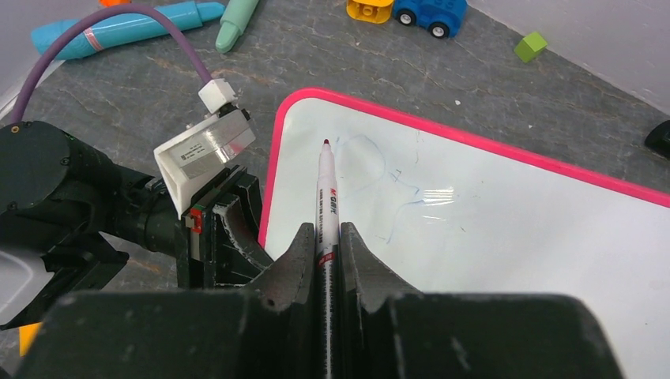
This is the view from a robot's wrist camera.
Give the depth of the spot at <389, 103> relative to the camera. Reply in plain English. In this image, the depth of the spot at <389, 103> is roughly 45 cm.
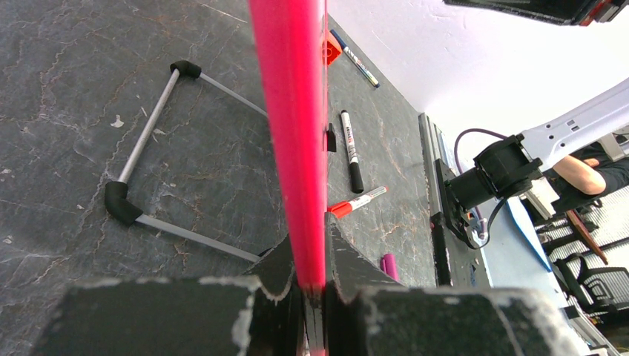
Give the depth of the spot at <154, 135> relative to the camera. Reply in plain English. In this image, the depth of the spot at <154, 135> is roughly 22 cm.
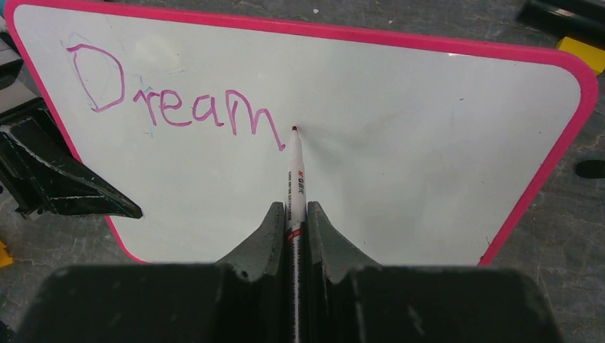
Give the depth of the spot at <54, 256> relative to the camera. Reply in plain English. In this image, the depth of the spot at <54, 256> is roughly 40 cm.
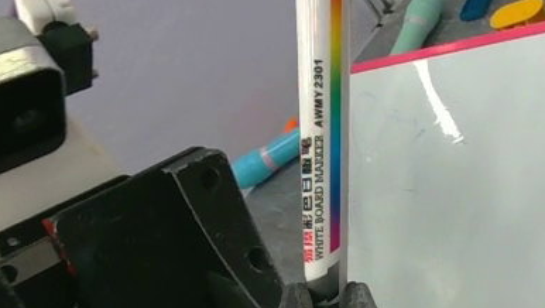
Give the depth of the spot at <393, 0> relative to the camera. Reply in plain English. In this image, the depth of the spot at <393, 0> is roughly 101 cm.
